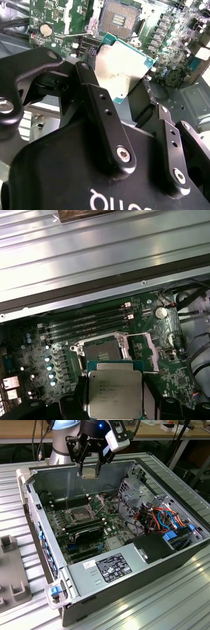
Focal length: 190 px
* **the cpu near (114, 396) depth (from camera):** 14.8 cm
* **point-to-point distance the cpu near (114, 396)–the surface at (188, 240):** 33.1 cm
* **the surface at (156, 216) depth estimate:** 36.5 cm
